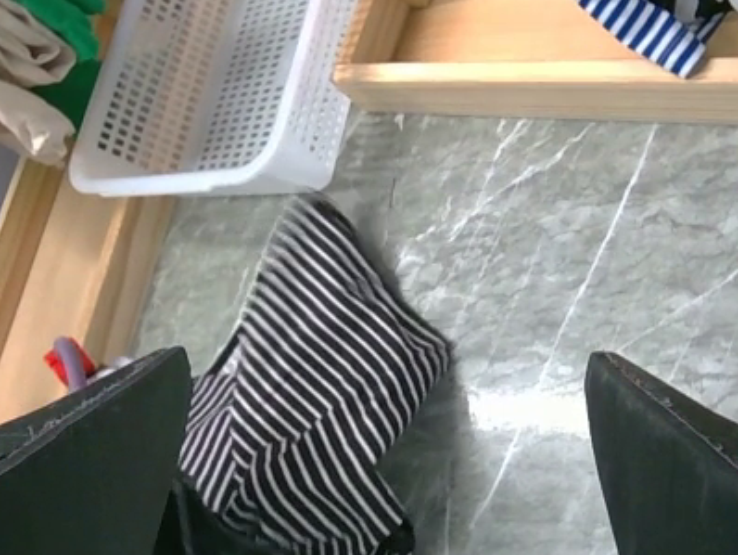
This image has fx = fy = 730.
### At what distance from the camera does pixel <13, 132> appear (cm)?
The camera is 59.3 centimetres from pixel <13, 132>.

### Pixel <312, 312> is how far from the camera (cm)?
Roughly 54.7 centimetres.

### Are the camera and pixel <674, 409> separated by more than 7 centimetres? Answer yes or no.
Yes

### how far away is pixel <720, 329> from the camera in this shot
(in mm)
Roughly 404 millimetres from the viewpoint.

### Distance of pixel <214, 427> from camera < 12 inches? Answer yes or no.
No

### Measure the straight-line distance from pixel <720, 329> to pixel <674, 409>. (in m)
About 0.336 metres.

